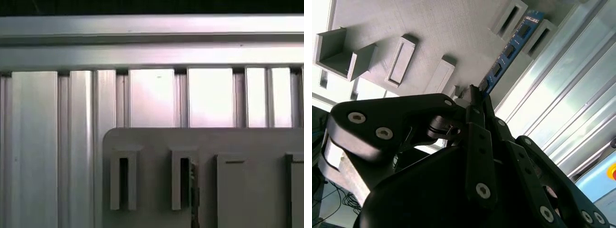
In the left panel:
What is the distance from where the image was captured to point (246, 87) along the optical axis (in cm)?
24.3

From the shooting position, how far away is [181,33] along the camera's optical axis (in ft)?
0.808

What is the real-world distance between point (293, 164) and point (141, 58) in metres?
0.121

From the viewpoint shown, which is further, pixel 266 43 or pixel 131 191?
pixel 266 43

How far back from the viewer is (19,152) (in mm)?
241

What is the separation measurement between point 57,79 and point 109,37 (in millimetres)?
45

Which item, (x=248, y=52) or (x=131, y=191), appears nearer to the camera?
(x=131, y=191)

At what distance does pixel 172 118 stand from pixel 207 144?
0.094 feet

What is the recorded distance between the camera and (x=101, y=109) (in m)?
0.243

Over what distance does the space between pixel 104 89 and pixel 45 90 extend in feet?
0.132

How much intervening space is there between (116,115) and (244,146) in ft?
0.286

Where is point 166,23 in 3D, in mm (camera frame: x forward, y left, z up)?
(247, -10, 61)

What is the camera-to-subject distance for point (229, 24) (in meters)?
0.246

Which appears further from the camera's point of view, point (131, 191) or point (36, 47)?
point (36, 47)

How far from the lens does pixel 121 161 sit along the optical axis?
8.49 inches

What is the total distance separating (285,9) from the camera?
3.434ft

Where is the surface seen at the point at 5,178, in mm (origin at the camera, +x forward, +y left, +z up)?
(239, 96, -43)

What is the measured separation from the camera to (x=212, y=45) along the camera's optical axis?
247 millimetres

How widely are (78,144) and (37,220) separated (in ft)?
0.186

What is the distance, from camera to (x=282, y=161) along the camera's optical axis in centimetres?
23.0

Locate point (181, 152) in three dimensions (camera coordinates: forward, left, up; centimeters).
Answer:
(22.4, -1.9, -2.4)
